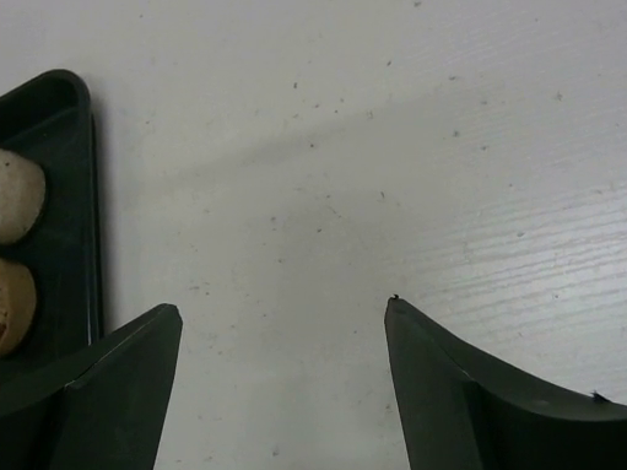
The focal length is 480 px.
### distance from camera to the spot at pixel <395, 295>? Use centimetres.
21.9 cm.

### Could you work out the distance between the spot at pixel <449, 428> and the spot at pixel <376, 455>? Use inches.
5.1 in.

